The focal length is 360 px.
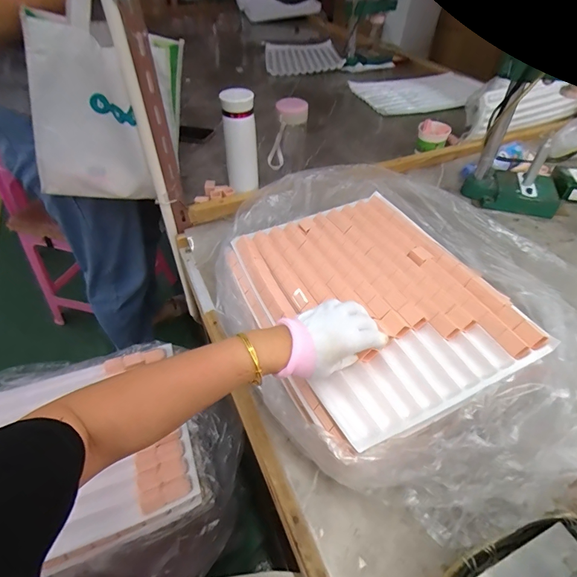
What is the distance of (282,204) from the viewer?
2.126 feet

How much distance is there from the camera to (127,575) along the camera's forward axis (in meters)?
0.563

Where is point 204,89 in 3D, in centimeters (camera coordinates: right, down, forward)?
(-31.6, -75.3, 137.5)

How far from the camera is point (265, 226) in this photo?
0.646 meters

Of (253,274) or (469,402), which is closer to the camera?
(469,402)

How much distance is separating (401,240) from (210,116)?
0.982 meters

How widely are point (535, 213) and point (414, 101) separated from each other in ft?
2.032

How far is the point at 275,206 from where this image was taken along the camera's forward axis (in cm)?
64.8

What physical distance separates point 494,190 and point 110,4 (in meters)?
0.814

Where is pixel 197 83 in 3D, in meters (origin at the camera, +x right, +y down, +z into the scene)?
(-0.348, -0.781, 1.383)

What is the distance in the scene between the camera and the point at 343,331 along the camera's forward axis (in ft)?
1.302

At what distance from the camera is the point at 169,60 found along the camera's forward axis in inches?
23.02

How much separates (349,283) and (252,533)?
74.9 cm

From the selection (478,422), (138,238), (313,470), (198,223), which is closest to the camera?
(478,422)

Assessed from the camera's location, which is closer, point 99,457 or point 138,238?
point 99,457

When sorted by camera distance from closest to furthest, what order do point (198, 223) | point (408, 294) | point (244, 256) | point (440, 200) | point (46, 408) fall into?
point (46, 408) → point (408, 294) → point (244, 256) → point (440, 200) → point (198, 223)

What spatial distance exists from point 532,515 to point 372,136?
3.185 feet

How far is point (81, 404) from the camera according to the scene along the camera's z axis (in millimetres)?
326

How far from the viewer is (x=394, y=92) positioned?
129.6 cm

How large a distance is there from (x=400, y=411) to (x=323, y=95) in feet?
4.106

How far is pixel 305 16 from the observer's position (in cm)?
217.0

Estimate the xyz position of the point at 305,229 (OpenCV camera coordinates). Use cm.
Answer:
(2.9, -10.0, 61.4)
